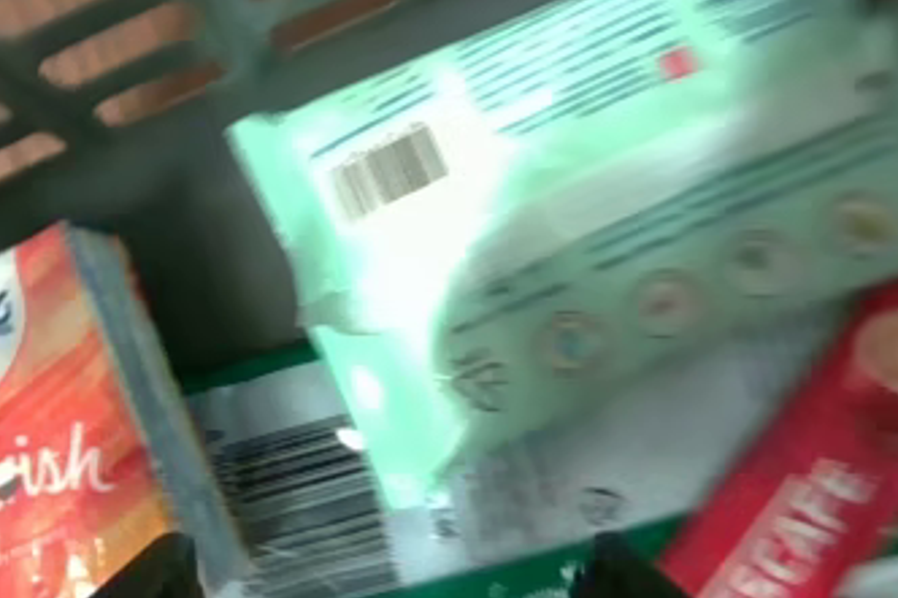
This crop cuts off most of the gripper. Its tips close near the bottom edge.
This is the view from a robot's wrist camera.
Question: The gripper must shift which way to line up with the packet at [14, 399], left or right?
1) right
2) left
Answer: 2

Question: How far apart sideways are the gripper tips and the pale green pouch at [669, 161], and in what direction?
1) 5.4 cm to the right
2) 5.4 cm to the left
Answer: 1

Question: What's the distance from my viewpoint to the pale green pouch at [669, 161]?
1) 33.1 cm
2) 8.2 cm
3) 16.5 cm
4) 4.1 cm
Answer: 3

